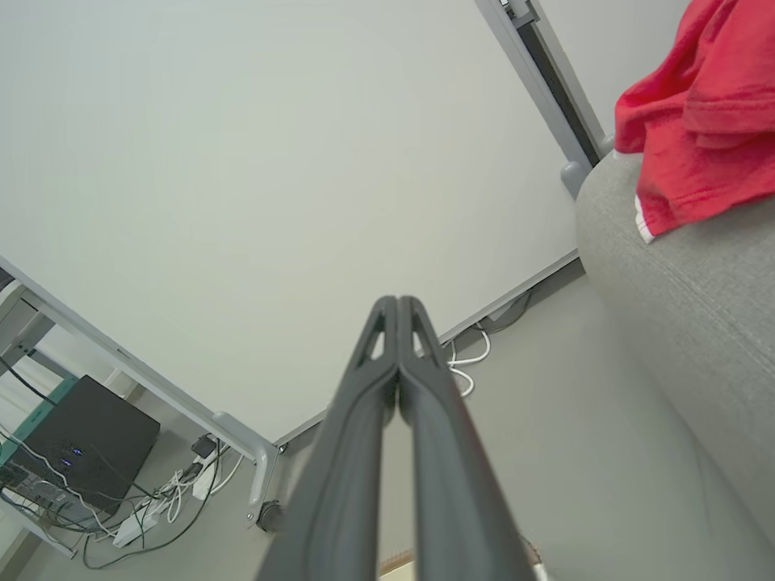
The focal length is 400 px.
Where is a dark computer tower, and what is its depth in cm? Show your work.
Position in the image: (94, 436)
Opposite edges: (45, 507), (119, 397)
Span in the image = sqrt((119 - 45)**2 + (507 - 397)**2) = 133 px
Physical span ~ 57.0 cm
Depth = focal length * physical span / span in the image = 400 * 57.0 / 133 = 171.4 cm
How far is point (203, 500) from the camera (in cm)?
119.2
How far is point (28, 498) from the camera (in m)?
1.488
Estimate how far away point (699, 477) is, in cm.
46.3
